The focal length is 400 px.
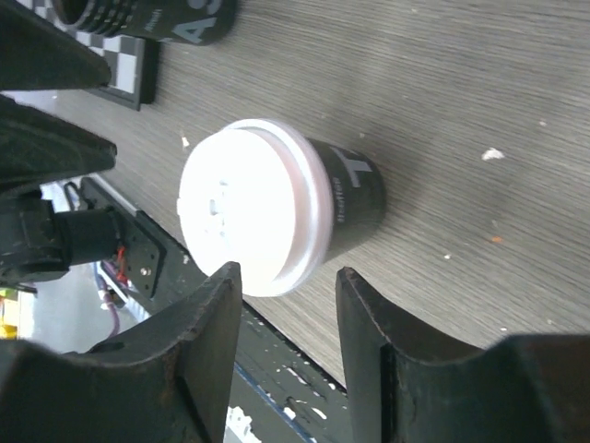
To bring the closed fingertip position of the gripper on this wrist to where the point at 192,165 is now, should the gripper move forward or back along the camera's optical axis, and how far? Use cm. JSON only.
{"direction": "forward", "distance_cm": 5.6}

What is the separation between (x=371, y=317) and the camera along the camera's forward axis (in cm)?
9.2

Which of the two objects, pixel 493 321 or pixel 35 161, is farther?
pixel 493 321

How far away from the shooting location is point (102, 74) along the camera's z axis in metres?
0.18

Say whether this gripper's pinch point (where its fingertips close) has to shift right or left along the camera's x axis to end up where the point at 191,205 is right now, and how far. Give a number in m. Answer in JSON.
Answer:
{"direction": "left", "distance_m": 0.052}

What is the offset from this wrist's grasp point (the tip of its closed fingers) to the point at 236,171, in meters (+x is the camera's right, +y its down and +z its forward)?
(-0.025, -0.044, 0.042)

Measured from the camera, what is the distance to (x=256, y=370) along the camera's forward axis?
0.36 metres

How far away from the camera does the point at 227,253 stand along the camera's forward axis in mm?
199

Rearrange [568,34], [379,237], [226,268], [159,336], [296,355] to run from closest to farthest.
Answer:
[159,336] → [226,268] → [568,34] → [379,237] → [296,355]

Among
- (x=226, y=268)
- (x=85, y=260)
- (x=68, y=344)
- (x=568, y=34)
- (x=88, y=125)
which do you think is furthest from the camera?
(x=68, y=344)

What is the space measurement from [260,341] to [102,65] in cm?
24.9

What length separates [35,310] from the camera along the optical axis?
0.73m

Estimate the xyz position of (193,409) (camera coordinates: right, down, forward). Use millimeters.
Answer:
(-20, 36, 76)

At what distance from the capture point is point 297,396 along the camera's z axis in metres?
0.33

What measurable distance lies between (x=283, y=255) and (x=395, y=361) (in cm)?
11.6

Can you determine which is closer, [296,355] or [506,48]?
[506,48]

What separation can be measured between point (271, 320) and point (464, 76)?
0.759 ft

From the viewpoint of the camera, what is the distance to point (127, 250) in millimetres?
468

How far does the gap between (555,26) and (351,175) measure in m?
0.12

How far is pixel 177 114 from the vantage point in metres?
0.39

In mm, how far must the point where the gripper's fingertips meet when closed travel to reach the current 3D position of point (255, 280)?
45

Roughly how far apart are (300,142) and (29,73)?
4.81 inches

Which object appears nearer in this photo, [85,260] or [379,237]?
[379,237]

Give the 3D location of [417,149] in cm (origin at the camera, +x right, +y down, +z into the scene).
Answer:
(7.4, -4.3, 24.2)

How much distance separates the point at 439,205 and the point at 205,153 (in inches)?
5.43

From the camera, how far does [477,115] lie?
218mm

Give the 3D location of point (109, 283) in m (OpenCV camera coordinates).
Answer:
(-0.246, 0.082, 0.524)
